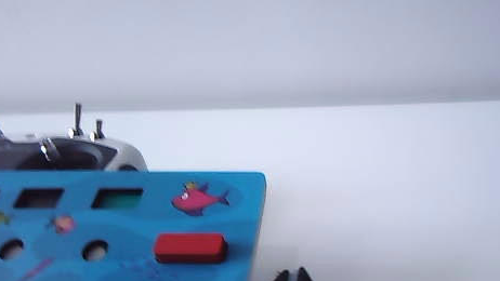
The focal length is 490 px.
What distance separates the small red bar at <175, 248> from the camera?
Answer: 23.6 centimetres
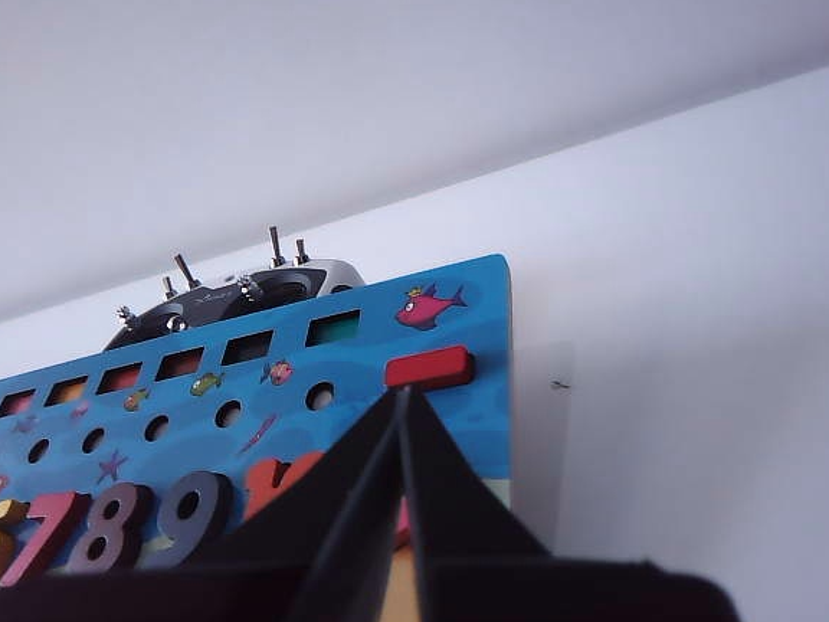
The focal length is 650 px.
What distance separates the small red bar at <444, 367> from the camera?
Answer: 23.8 centimetres
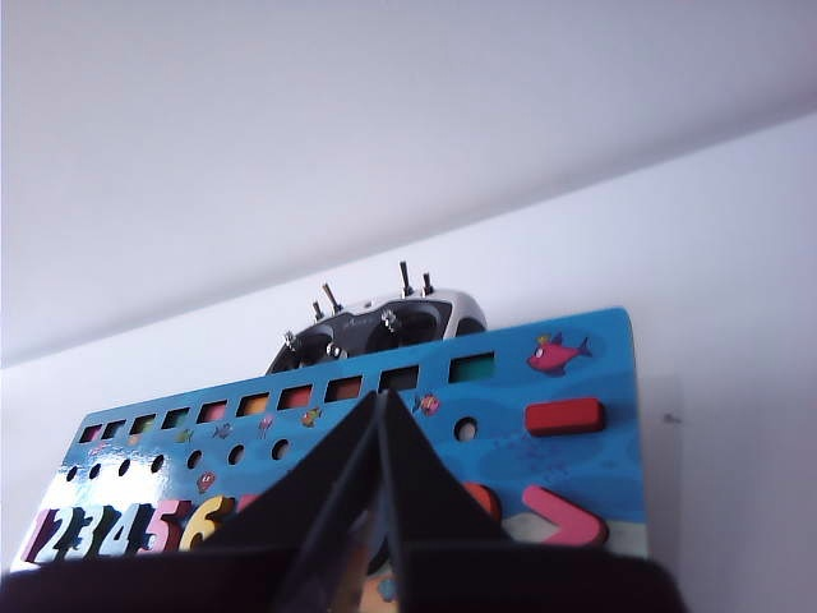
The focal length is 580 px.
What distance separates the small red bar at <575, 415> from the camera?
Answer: 24.8 centimetres
